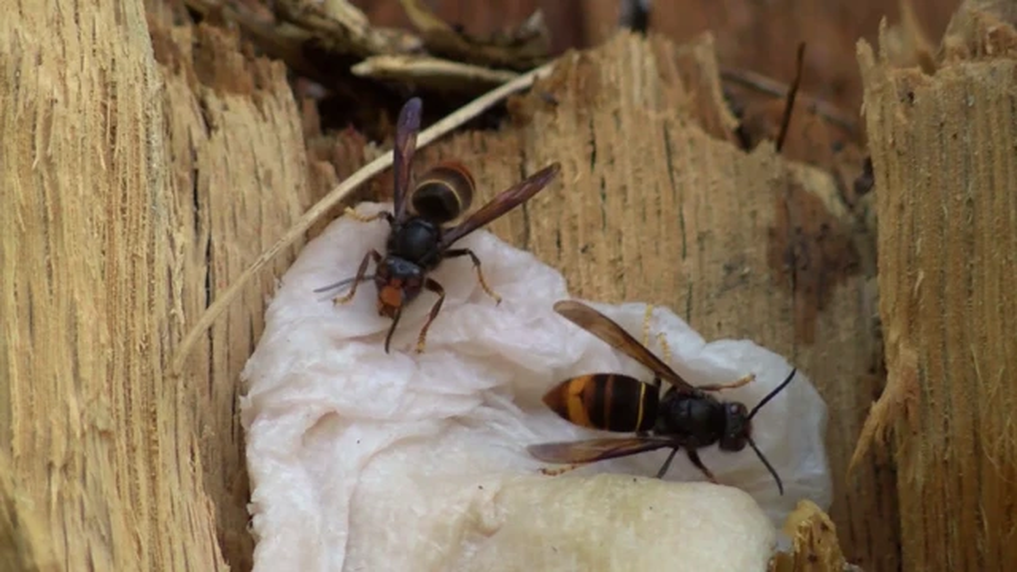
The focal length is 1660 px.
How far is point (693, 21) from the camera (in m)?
0.233
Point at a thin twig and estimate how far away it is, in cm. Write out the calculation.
Location: (344, 193)
Edges: (172, 364), (553, 62)
Size in pixels = sqrt((553 - 172)^2 + (364 - 62)^2) = 486 px
Actual size: about 5.2 cm
Depth = focal length * actual size / size in pixels = 1660 * 5.2 / 486 = 17.8 cm
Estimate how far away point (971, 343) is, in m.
0.158
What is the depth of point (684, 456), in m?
0.178
